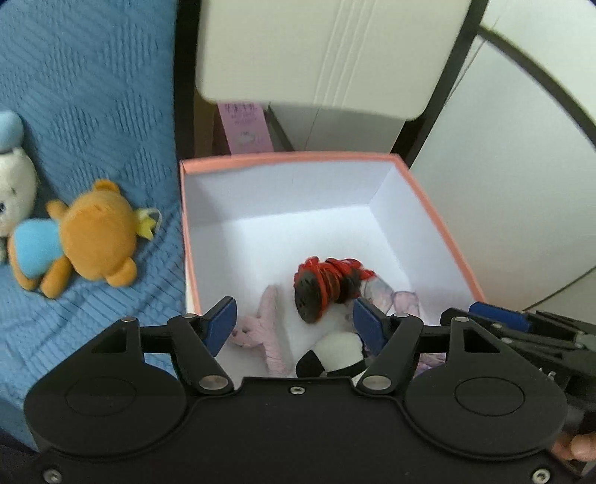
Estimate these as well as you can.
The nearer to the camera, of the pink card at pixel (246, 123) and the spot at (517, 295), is the spot at (517, 295).
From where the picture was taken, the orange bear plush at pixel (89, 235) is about 11 inches away.
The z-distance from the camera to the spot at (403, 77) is 12 inches.
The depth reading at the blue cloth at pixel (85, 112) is 11 inches.
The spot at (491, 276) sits 14 inches from the camera.
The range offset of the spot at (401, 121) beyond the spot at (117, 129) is 4 inches.
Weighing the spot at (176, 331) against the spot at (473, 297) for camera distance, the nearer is the spot at (176, 331).
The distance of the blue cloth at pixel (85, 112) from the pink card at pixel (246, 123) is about 27 inches.
